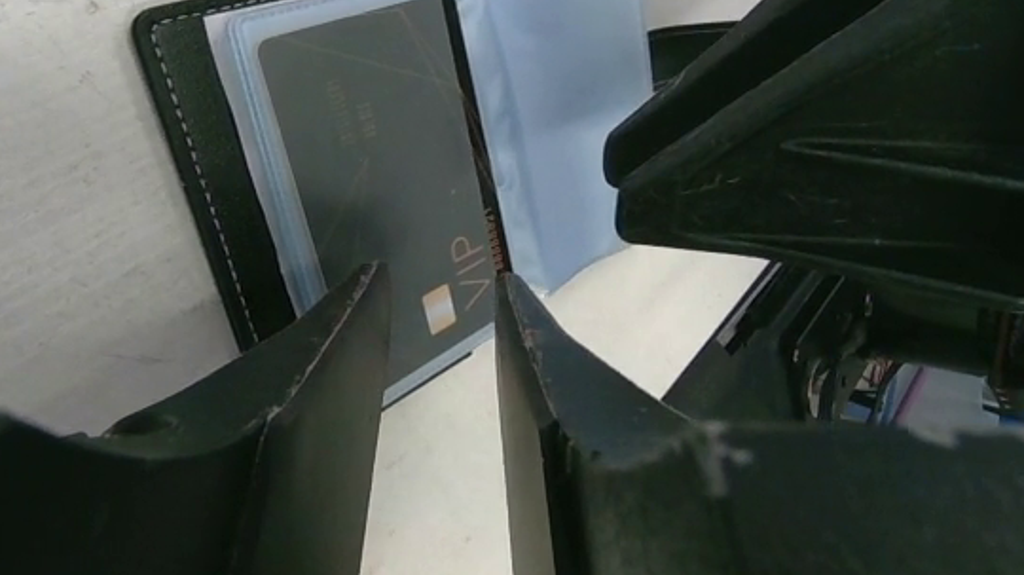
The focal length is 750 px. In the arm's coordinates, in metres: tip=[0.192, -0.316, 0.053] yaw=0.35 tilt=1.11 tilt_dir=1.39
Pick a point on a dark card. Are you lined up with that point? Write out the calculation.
Dark card: at (374, 154)
Going straight down, the gripper lands at: (331, 271)
Error right in the picture ≈ 0.004 m
Error up in the picture ≈ 0.027 m
Picture right, in the arm's axes = (cos(yaw), sin(yaw)) = (cos(0.35), sin(0.35)) = (0.939, 0.343)
Picture up, in the arm's axes = (-sin(yaw), cos(yaw)) = (-0.343, 0.939)
Move = error right · picture right + error up · picture up = 0.004 · (0.939, 0.343) + 0.027 · (-0.343, 0.939) = (-0.006, 0.027) m
Target = tip + move = (0.192, -0.316) + (-0.006, 0.027) = (0.186, -0.289) m
Length of the move = √((-0.006)² + 0.027²) = 0.028 m
Lined up (within 0.02 m)? 0.028 ≥ 0.02, so no
